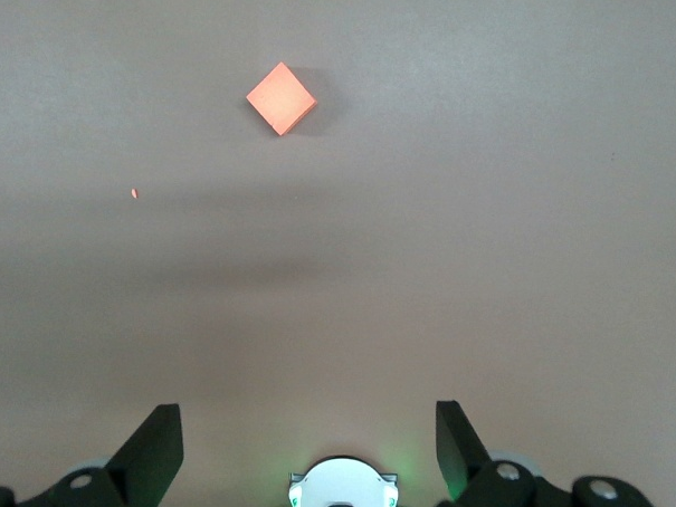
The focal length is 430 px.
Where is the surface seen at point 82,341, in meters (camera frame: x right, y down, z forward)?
(-0.423, 0.145, 0.709)

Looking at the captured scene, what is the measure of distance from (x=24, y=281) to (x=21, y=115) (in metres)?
0.258

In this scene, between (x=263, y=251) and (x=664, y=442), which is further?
(x=664, y=442)

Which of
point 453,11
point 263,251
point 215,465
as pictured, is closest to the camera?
point 453,11

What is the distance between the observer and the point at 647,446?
71.9cm

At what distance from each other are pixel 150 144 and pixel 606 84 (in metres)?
0.616

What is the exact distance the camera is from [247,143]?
0.598 metres

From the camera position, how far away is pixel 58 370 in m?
0.729

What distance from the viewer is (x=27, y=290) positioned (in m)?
0.685

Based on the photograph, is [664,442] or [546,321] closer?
[546,321]

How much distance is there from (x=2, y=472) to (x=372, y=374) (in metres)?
0.724

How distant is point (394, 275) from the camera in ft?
2.122

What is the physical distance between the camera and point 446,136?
582mm

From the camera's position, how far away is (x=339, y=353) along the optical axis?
2.273 feet

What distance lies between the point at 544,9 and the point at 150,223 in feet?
1.986

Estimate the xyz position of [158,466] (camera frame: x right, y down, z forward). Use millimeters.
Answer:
(-55, 65, 131)

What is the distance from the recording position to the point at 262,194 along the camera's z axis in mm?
619

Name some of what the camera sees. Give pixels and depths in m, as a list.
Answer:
- tiny orange crumb (134, 192): 0.627 m
- orange block (282, 99): 0.525 m
